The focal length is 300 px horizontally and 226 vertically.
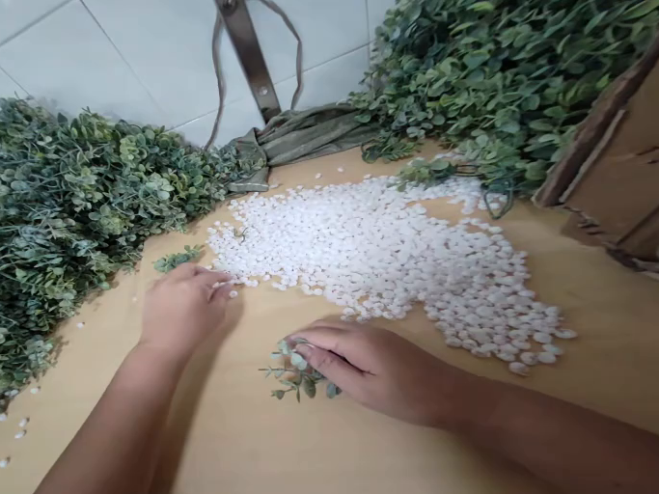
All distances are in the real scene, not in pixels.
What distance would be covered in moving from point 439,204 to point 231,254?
237 millimetres

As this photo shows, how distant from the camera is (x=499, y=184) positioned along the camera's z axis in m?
0.36

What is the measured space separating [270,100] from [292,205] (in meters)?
0.24

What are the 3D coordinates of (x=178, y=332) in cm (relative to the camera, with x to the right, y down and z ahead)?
(-11.8, 9.2, 21.6)

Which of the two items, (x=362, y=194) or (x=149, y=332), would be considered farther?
(x=362, y=194)

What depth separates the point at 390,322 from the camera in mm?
287

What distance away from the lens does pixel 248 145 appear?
0.47 metres

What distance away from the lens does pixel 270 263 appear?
1.148 feet

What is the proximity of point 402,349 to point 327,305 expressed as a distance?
0.10m

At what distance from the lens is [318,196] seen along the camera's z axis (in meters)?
0.42

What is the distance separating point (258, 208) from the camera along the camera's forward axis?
43.5cm

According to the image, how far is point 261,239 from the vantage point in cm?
38.3

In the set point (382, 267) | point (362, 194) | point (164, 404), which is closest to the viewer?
point (164, 404)

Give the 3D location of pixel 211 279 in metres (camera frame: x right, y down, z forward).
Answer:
(-0.108, 0.039, 0.267)

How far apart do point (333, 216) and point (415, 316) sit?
171 mm

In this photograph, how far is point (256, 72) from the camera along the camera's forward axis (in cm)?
44.2

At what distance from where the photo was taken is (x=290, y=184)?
470 mm

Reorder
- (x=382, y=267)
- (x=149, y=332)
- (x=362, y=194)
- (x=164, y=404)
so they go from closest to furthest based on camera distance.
(x=164, y=404)
(x=149, y=332)
(x=382, y=267)
(x=362, y=194)

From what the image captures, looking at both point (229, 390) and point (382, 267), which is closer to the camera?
point (229, 390)

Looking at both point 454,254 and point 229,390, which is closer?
point 229,390

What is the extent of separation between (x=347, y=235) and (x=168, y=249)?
26.0 centimetres

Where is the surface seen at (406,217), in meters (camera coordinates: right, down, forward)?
(0.075, -0.040, 0.377)

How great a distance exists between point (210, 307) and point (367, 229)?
20.9 cm
